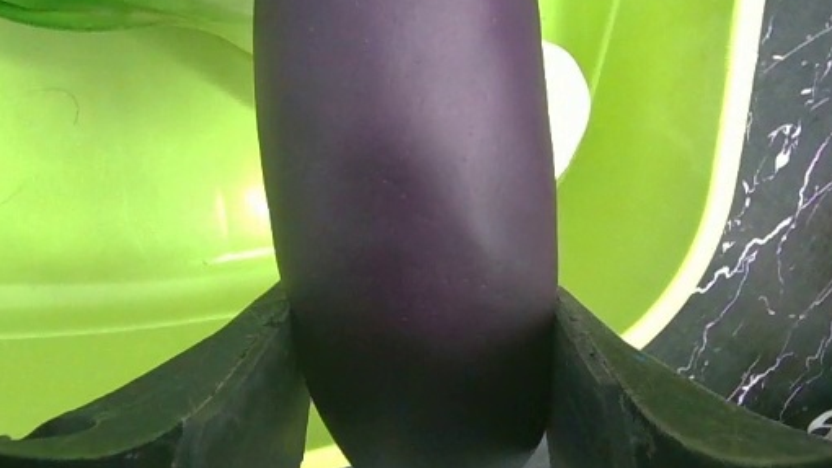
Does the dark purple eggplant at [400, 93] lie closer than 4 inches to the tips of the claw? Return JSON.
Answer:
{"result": true}
